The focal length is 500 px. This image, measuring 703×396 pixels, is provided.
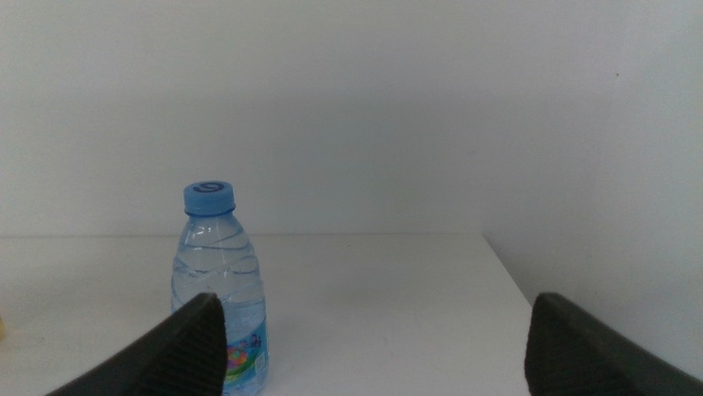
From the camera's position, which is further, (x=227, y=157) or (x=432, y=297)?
(x=227, y=157)

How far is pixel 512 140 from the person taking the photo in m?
0.615

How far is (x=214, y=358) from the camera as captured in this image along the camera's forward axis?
11.0cm

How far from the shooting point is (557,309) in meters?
0.105

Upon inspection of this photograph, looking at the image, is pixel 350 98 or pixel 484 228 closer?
pixel 350 98

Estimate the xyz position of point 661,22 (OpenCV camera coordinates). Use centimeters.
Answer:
(32.5, -18.2, 50.9)

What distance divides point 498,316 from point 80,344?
0.378 metres

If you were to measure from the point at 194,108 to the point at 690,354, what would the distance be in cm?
57.1

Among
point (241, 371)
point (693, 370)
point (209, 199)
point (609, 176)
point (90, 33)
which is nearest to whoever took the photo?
point (209, 199)

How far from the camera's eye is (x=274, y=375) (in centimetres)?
39.3

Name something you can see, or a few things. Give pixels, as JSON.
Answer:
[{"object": "water bottle", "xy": [221, 290]}]

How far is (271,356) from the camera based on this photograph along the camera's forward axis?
41.6 centimetres

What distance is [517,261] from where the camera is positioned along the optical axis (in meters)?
0.677

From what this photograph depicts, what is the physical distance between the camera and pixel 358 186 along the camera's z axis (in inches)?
24.73

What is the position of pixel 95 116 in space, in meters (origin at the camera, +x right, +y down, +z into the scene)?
(-0.291, -0.098, 0.581)

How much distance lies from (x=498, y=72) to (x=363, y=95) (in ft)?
0.525

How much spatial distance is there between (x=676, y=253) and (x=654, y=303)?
0.215 ft

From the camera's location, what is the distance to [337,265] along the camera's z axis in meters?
0.574
